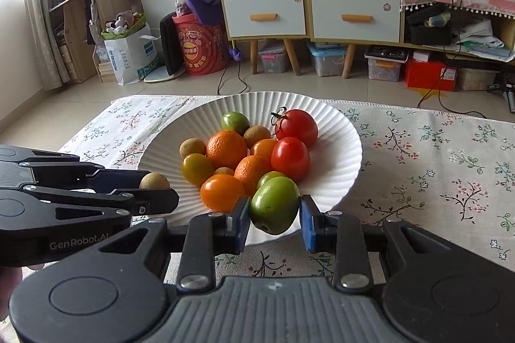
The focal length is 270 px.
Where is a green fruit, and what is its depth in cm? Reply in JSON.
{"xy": [274, 205], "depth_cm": 12.9}
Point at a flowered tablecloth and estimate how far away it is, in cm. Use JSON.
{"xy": [459, 176], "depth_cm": 23.1}
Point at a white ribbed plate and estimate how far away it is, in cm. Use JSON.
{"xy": [342, 147], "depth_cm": 23.9}
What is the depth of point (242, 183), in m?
0.211
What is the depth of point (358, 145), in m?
0.225
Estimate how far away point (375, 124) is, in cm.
31.7
